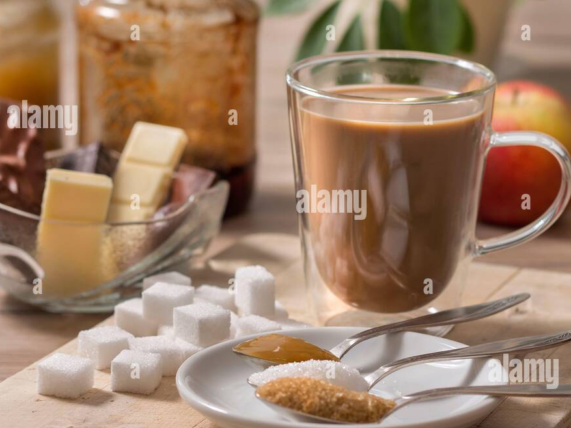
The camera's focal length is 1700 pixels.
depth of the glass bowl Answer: Depth: 709 millimeters.
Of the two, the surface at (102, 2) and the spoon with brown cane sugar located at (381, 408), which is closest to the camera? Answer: I'd say the spoon with brown cane sugar located at (381, 408).
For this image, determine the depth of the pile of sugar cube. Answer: Depth: 676 millimeters.
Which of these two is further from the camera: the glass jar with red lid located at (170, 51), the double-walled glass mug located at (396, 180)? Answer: That would be the glass jar with red lid.
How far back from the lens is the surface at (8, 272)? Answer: Estimated at 718 millimeters.
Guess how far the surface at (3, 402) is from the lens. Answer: 617 millimeters from the camera.
